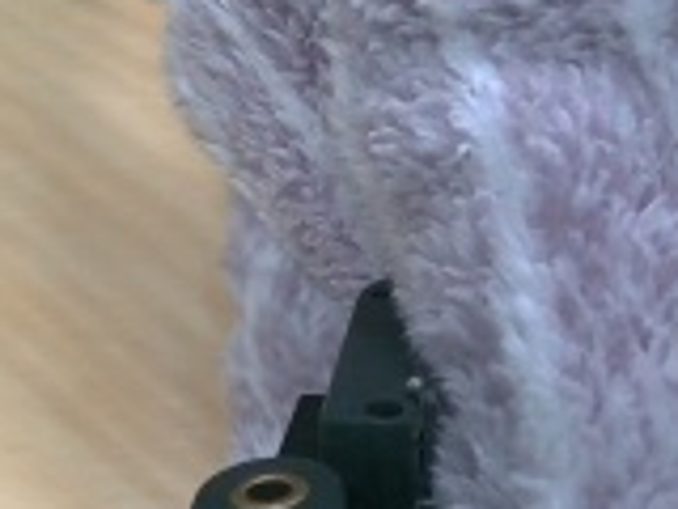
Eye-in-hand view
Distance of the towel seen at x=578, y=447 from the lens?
69 mm

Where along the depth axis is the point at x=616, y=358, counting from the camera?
71 mm

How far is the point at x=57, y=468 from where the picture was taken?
129 mm

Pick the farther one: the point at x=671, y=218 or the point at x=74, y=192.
the point at x=74, y=192

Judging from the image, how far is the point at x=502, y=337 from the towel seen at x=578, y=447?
11 mm

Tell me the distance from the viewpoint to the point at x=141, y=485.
127 mm

